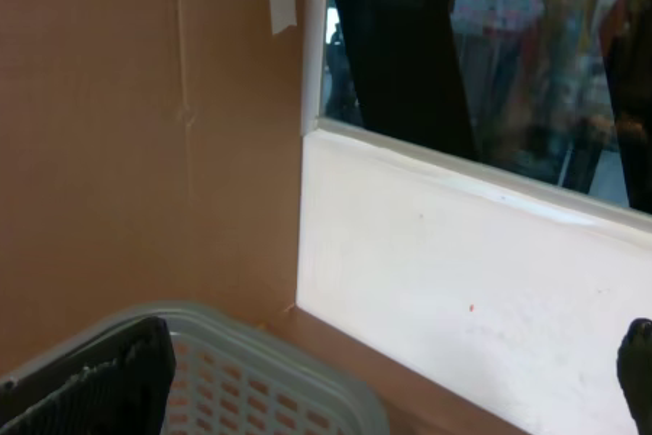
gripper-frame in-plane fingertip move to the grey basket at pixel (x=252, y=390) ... 0.14 meters left / 0.31 meters down
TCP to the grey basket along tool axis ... 0.24 meters
